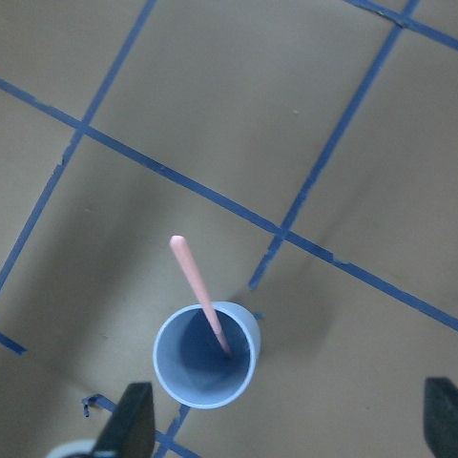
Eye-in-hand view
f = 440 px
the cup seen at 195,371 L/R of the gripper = left
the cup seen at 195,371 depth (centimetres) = 39.0
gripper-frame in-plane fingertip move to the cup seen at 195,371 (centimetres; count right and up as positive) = [-6.3, -9.2]
